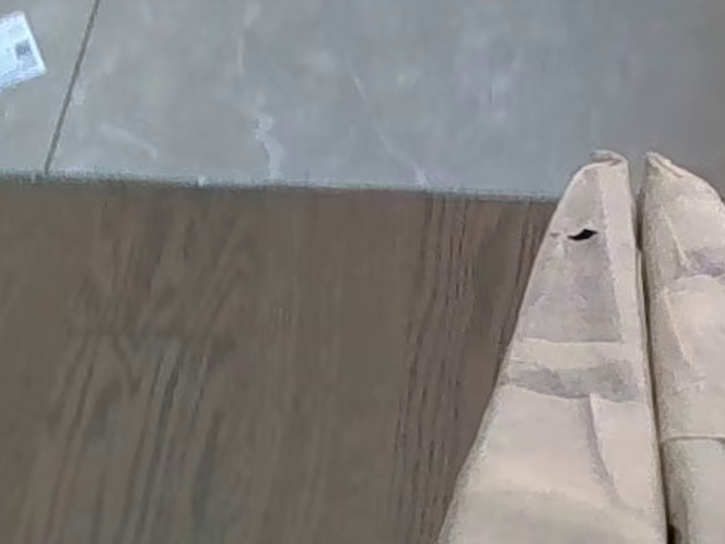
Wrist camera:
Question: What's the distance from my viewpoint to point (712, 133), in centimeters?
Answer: 79.1 centimeters

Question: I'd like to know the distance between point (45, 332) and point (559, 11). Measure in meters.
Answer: 0.514 meters

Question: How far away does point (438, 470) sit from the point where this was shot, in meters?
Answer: 0.721 meters

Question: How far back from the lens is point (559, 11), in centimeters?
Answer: 86.8 centimeters

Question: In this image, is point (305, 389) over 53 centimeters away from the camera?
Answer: yes

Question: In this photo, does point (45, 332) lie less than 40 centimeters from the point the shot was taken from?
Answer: no

